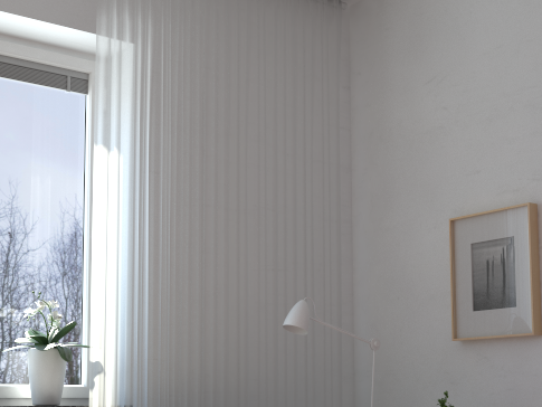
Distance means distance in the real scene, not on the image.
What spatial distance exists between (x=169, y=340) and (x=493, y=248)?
1.38 metres

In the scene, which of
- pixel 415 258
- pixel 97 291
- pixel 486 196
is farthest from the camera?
pixel 415 258

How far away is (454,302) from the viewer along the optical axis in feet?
13.7

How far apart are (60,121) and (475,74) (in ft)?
5.84

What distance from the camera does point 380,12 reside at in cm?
485

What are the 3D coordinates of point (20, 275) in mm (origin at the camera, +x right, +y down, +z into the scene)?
(-1018, 295, 4039)

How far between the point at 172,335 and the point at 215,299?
25 centimetres

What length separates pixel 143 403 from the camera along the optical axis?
3892 millimetres

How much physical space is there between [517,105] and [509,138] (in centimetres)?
13

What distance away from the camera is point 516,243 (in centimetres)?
394

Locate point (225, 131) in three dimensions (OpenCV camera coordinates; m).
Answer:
(-0.20, -0.31, 4.35)

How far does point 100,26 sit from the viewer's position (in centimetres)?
409

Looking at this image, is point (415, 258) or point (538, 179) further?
point (415, 258)

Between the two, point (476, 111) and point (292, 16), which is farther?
point (292, 16)

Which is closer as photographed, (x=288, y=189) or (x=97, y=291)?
(x=97, y=291)

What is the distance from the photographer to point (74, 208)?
4.23 m

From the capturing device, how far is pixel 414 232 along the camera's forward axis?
4475mm

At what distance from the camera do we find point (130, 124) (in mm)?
4100

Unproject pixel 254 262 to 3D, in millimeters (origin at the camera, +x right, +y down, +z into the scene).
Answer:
(-73, 258, 4340)

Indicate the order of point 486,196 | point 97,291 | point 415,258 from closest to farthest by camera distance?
point 97,291
point 486,196
point 415,258

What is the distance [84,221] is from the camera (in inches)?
167

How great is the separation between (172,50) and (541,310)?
6.15 ft

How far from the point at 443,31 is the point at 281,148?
89 centimetres
